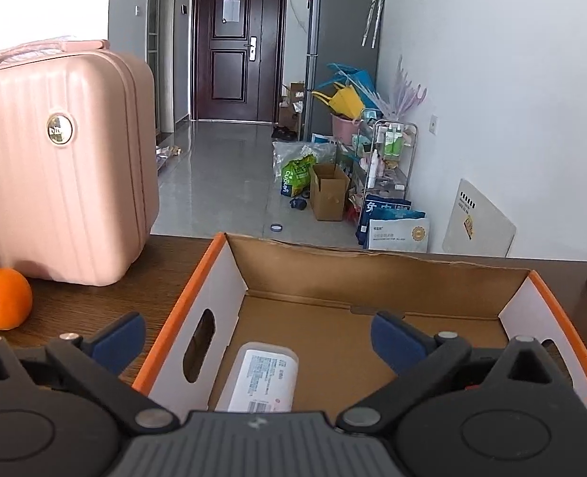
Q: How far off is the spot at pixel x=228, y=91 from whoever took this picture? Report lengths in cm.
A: 423.5
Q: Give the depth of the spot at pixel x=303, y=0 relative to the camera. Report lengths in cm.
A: 361.7
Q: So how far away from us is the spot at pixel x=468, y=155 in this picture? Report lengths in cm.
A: 127.4
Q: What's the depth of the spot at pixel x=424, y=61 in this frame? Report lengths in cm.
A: 166.7
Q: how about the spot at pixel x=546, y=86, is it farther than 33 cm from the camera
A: yes
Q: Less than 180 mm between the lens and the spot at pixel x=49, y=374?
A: yes
